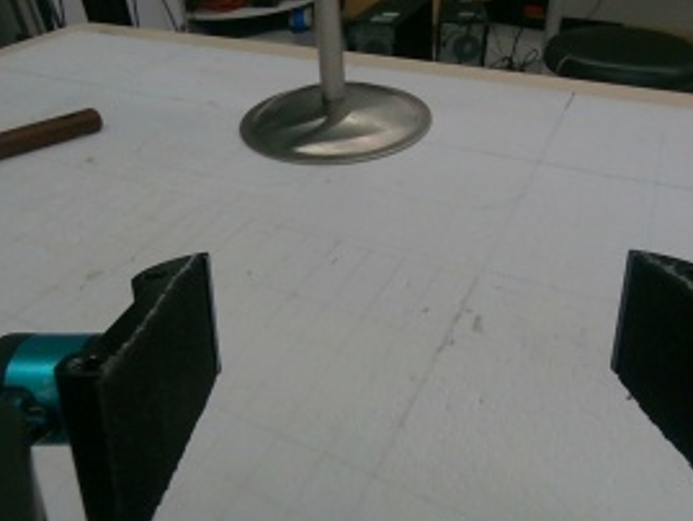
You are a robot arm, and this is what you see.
Camera-wise, the surface at [238, 34] or the handle at [6, 140], which is closer? Reply in plain English.
When the surface at [238, 34] and the handle at [6, 140] are compared by distance to the camera, the closer is the handle at [6, 140].
Camera distance of the surface at [130, 408]? Reply in plain English.
The surface at [130, 408] lies at roughly 6.9 centimeters from the camera.
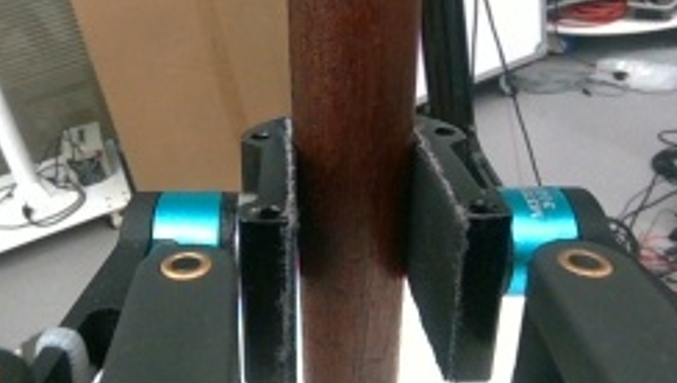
Camera-wise, the dark wooden handle at [353, 92] or the surface at [278, 106], which is closer? Reply in plain English.
When the dark wooden handle at [353, 92] and the surface at [278, 106] are compared by distance to the camera, the closer is the dark wooden handle at [353, 92].
Camera distance of the surface at [217, 76]? Reply in plain English.
The surface at [217, 76] lies at roughly 192.8 centimeters from the camera.
